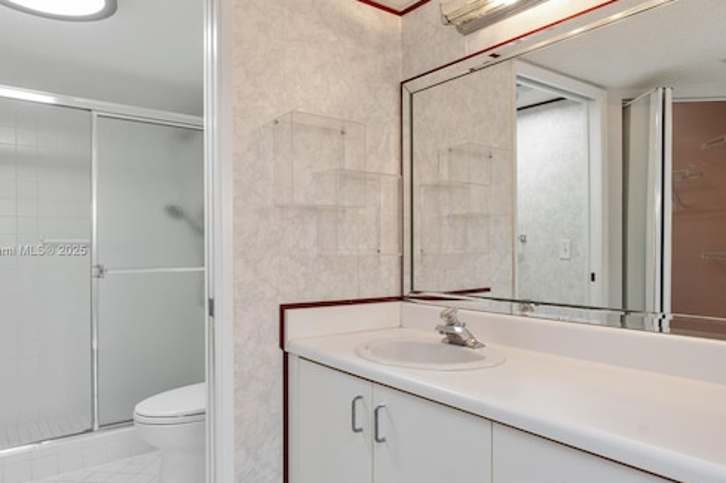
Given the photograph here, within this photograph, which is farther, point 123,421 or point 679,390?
point 123,421

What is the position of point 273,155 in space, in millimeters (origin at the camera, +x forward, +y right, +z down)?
(1787, -332, -321)

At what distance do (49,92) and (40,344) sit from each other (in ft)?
4.69

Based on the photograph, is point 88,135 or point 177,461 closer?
point 177,461

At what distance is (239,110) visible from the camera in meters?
1.71

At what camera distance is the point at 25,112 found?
2.76 m

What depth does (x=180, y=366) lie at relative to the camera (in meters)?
3.12

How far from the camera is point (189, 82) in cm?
294

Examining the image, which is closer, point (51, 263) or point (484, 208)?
point (484, 208)

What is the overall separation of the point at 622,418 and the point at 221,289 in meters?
1.26

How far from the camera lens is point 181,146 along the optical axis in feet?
10.4

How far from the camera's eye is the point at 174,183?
313 centimetres

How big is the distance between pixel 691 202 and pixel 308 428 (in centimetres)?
138

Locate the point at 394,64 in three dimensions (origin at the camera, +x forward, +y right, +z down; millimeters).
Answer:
(2153, 141, -794)

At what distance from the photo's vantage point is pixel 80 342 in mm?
2824

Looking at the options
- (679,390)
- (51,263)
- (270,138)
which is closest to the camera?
(679,390)

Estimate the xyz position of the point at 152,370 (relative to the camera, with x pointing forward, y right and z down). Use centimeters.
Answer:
(301, -133, 82)

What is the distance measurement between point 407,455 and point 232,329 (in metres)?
0.76

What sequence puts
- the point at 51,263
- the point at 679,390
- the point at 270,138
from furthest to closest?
the point at 51,263
the point at 270,138
the point at 679,390

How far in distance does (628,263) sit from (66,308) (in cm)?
293

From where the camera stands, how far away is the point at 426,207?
2.08 metres

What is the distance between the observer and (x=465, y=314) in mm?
1825

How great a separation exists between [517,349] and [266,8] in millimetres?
1530
